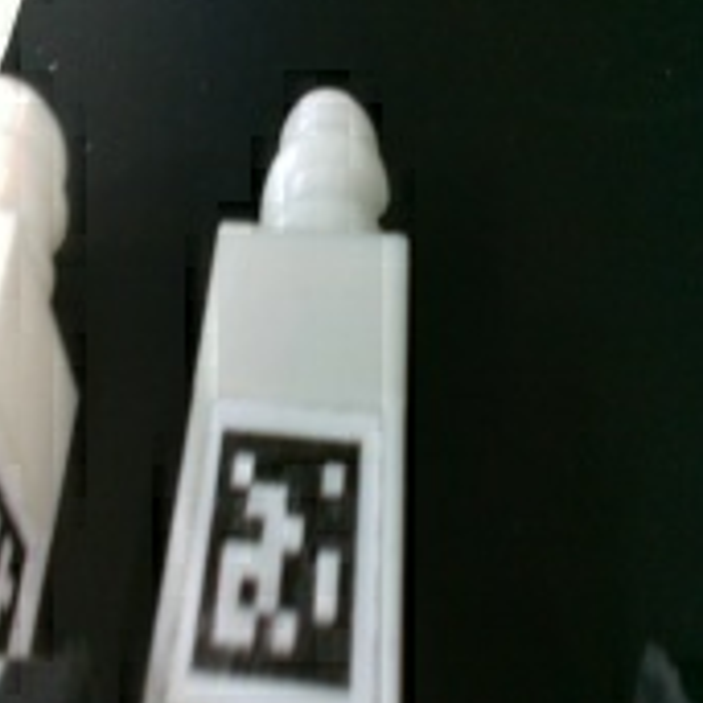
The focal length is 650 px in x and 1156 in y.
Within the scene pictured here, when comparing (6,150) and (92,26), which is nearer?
(6,150)

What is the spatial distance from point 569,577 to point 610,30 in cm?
9.0

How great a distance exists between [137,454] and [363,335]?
0.173ft

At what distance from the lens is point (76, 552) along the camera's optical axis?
0.116 meters

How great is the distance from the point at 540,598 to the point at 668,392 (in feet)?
0.125

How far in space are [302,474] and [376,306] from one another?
2.0 cm

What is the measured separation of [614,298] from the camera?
0.451 ft

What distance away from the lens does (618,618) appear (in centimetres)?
11.3

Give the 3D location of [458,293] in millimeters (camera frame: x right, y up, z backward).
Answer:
(22, 7, -138)

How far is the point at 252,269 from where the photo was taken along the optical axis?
101mm

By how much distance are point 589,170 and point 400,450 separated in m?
0.083

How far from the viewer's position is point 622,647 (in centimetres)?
11.1

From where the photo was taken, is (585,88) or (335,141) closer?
(335,141)

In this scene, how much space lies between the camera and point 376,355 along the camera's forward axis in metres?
0.095

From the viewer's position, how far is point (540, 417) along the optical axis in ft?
0.417

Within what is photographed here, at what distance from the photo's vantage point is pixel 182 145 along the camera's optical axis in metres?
0.154

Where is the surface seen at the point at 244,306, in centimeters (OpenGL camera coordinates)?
(-1.6, 0.4, -9.8)

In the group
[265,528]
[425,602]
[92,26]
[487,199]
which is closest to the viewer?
[265,528]

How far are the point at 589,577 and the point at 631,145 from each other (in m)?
0.066

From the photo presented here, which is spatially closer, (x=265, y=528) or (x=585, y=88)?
(x=265, y=528)

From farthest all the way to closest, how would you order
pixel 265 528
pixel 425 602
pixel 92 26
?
pixel 92 26 → pixel 425 602 → pixel 265 528

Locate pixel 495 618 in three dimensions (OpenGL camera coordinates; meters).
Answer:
(0.025, -0.026, -0.112)

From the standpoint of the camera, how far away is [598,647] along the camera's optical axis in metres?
0.111
